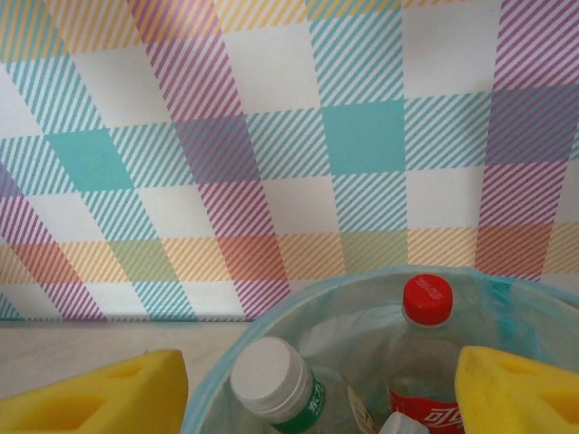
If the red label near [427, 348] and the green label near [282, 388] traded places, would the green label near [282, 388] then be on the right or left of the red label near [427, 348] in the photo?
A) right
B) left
A) right
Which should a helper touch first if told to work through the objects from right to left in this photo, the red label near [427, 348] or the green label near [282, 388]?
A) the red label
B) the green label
A) the red label
